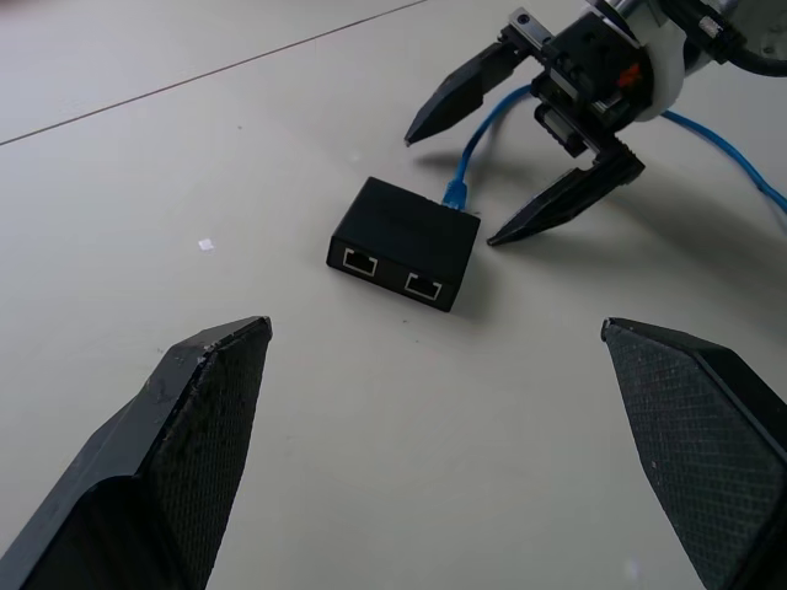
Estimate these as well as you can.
<question>Would the small black box go between two walls 1 inch apart?</question>
<answer>no</answer>
<question>Say the depth of the small black box. Answer in inches. A rough figure will do. Tell me briefly.</question>
<answer>8 inches from the camera.</answer>
